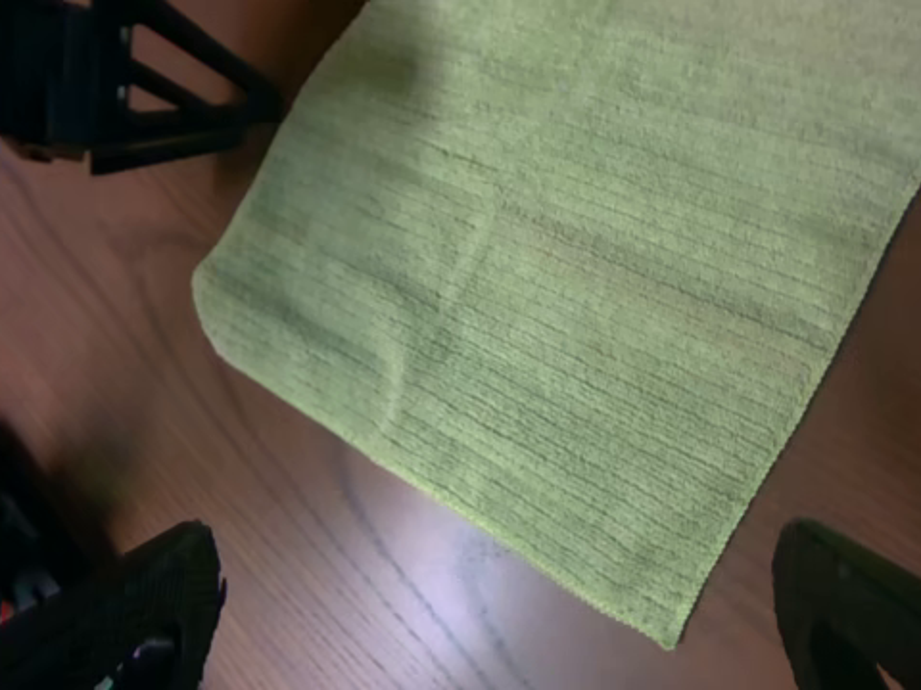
[INFO] fingertip distance (the cloth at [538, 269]): 20.6 cm
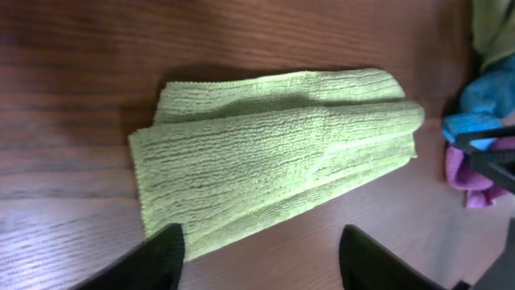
[INFO] fingertip distance (the cloth at [258, 146]): 9.4 cm
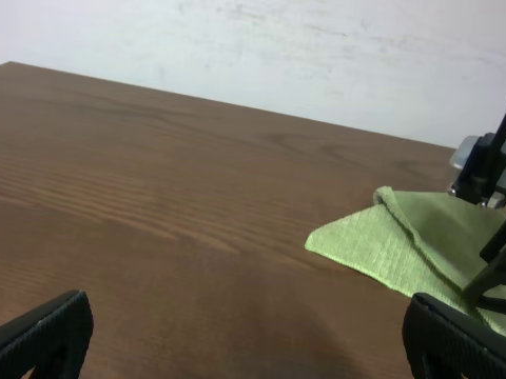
[INFO] fingertip distance (the cloth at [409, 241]): 32.5 cm
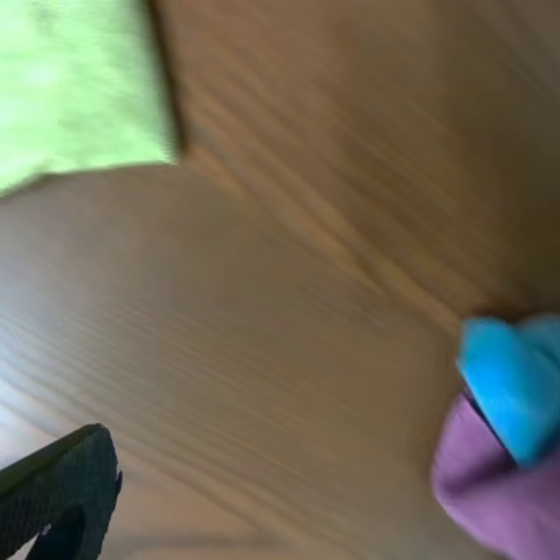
[INFO] fingertip distance (the cloth at [11, 94]): 24.7 cm
